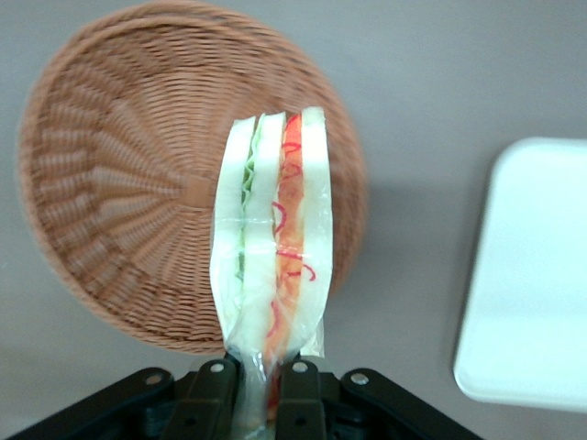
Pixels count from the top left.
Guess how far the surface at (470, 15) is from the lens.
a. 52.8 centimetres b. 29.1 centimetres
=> b. 29.1 centimetres
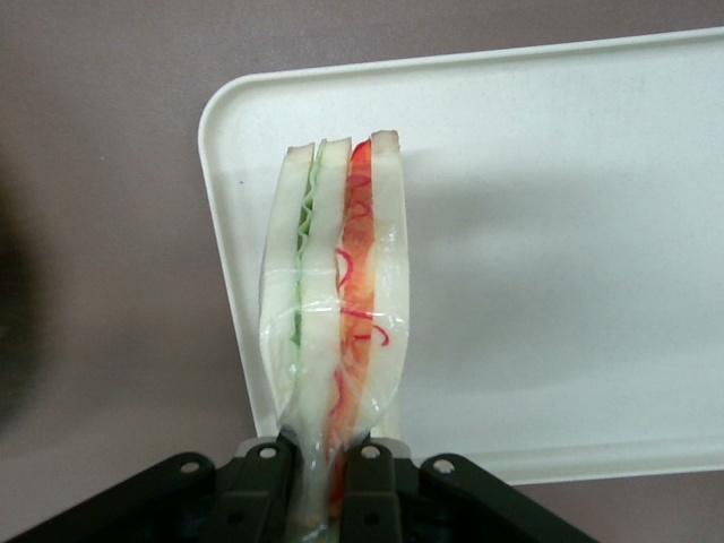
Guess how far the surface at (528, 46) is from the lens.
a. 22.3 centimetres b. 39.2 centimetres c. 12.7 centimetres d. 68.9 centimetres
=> a. 22.3 centimetres
